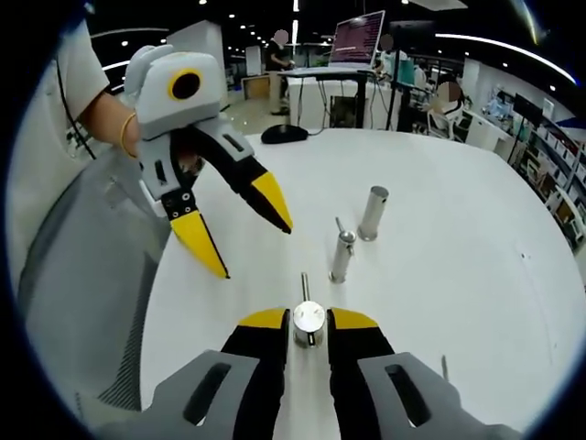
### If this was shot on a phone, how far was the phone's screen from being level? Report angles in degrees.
approximately 45 deg

